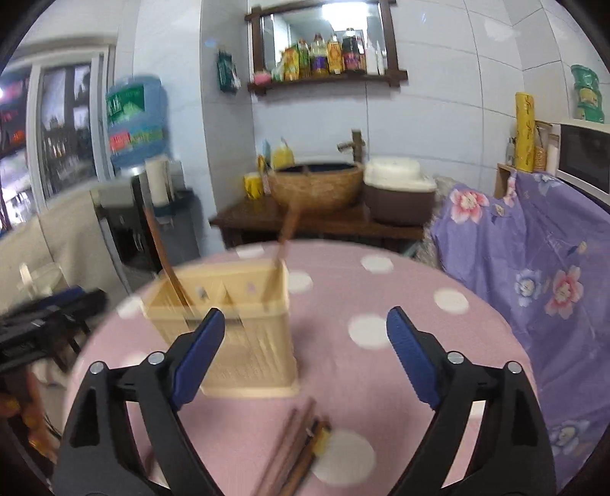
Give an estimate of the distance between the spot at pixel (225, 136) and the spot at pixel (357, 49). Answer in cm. About 70.1 cm apart.
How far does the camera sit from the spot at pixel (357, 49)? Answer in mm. 714 mm from the camera.
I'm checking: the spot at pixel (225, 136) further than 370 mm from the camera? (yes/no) yes
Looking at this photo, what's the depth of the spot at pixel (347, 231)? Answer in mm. The spot at pixel (347, 231) sits about 724 mm away.
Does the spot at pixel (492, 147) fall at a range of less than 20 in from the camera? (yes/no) no
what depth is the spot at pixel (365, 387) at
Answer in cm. Its depth is about 24.9 cm.
